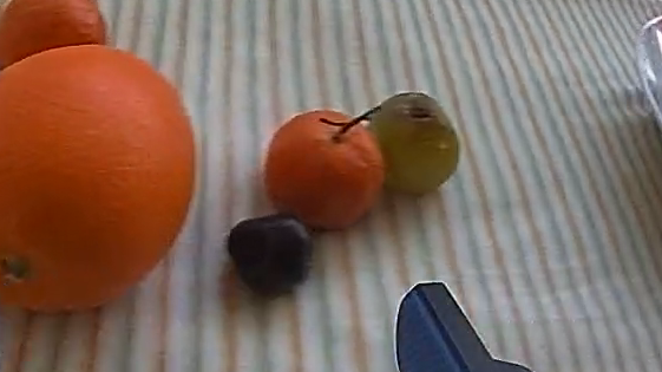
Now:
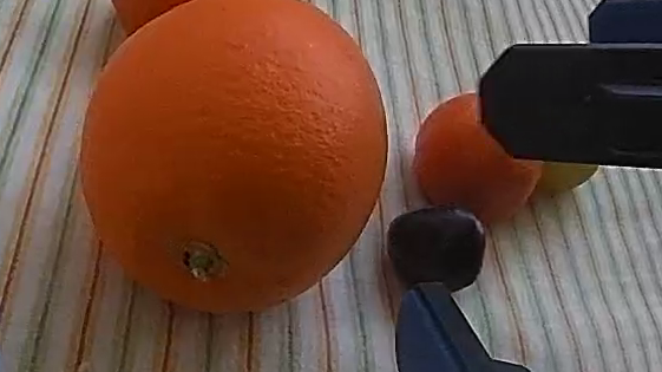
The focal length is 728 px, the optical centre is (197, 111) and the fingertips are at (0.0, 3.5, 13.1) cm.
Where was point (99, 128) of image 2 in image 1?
out of view
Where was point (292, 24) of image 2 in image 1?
[100, 70]
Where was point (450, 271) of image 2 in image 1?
[285, 273]
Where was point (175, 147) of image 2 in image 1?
out of view
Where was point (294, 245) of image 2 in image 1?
[87, 254]
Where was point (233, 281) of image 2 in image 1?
[47, 285]
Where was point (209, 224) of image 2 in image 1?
[19, 238]
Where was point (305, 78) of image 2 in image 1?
[101, 115]
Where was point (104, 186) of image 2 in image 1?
out of view
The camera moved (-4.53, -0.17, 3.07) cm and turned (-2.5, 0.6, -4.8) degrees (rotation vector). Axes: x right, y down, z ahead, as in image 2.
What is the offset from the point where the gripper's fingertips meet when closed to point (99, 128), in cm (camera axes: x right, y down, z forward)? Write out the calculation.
Same point in image 1: out of view, so can't triangulate
Depth by eye ≈ 14.0 cm
Right of the camera = (x - centre x) × depth / focal length = (99 - 197) × 14.0 / 728 = -1.9 cm
Down from the camera = (y - centre y) × depth / focal length = (128 - 111) × 14.0 / 728 = 0.3 cm
Offset = (right, down, depth) - fingertips = (-1.9, 0.3, 14.0) - (0.0, 3.5, 13.1) = (-1.9, -3.2, 0.9) cm
Between the fingers? no
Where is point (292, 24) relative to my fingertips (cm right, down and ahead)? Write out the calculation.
Same point in image 1: (100, 70)
Lens distortion: small
Without the rotation = (100, 70) rotated by (2.5, -0.6, 4.8) degrees = (97, 30)
Parallax in x = 97 - 292 = -195 px
Pixels from centre = 97 - 197 = -100 px
Depth = (focal length × move right - pixels from centre × move ahead) / parallax = (728 × (-4.53) - (-100) × 3.07) / (-195) = (-3297.84 - (-307)) / (-195) = -2990.84 / (-195) = 15.3 cm
Right of the camera = (x - centre x) × depth / focal length = (292 - 197) × 15.3 / 728 = 2.0 cm
Down from the camera = (y - centre y) × depth / focal length = (24 - 111) × 15.3 / 728 = -1.8 cm
Offset = (right, down, depth) - fingertips = (2.0, -1.8, 15.3) - (0.0, 3.5, 13.1) = (2.0, -5.3, 2.2) cm
Between the fingers? no
